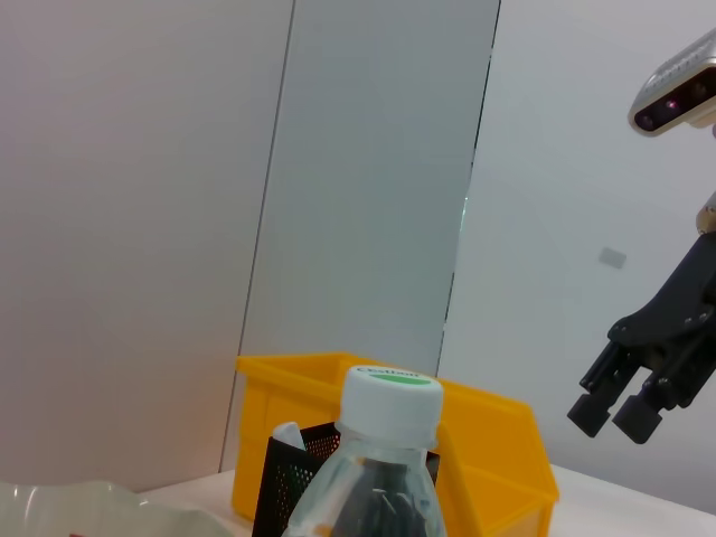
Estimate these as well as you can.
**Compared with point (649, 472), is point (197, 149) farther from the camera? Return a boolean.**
False

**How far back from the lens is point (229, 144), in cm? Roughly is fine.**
From the lens, point (229, 144) is about 57 cm away.

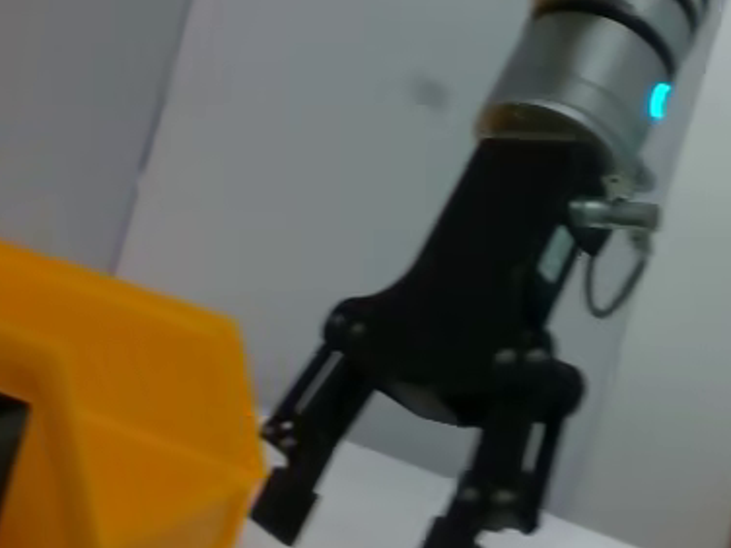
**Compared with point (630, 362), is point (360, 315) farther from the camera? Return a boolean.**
False

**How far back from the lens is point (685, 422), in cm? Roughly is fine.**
From the lens, point (685, 422) is about 264 cm away.

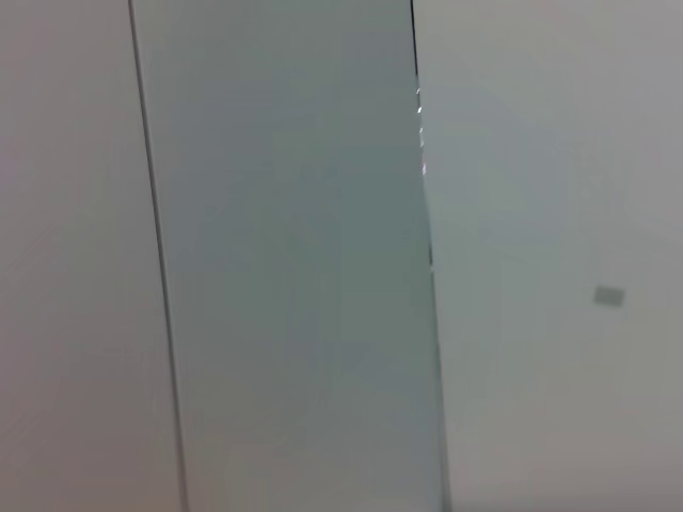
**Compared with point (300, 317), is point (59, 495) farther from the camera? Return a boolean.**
False

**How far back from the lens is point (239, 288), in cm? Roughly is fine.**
From the lens, point (239, 288) is about 55 cm away.

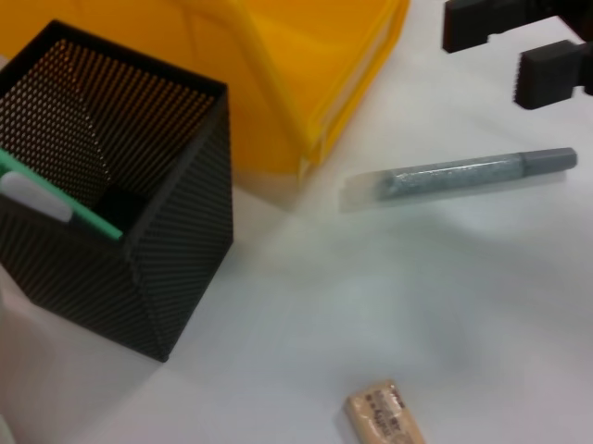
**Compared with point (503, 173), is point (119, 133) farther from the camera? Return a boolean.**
False

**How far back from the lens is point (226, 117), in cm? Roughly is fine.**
From the lens, point (226, 117) is about 20 cm away.

